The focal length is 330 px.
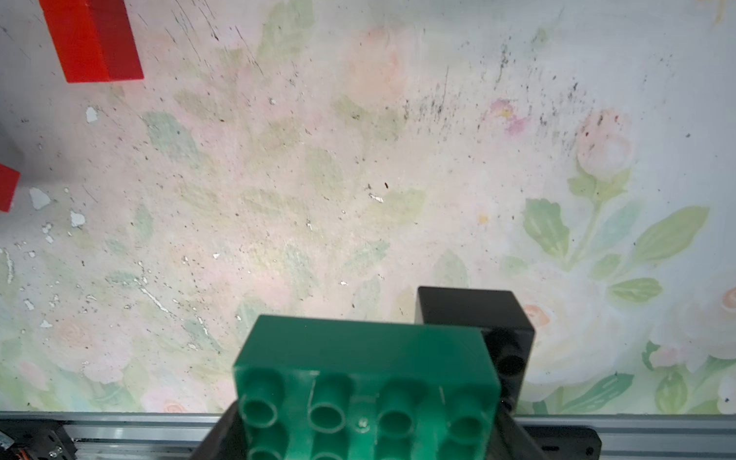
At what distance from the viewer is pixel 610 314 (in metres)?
0.274

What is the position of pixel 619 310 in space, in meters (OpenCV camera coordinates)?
(0.199, 0.059, 0.272)

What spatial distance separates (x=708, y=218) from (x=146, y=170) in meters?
0.421

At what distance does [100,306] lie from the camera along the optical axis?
32.2 cm

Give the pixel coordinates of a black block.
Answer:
(476, 320)

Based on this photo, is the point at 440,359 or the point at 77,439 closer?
the point at 440,359

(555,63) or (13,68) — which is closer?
(555,63)

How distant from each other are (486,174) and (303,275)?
0.547 ft

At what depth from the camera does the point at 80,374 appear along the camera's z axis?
364mm

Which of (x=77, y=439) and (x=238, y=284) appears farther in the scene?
(x=77, y=439)

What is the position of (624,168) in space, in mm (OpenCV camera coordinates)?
(174, -40, 230)

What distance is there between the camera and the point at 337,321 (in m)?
0.090

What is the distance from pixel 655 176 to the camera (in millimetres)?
231

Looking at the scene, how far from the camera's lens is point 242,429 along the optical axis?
84 millimetres

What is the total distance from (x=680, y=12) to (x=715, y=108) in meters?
0.061

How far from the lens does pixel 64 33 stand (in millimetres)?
196

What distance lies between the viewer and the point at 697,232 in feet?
0.796

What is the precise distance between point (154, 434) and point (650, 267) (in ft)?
1.727
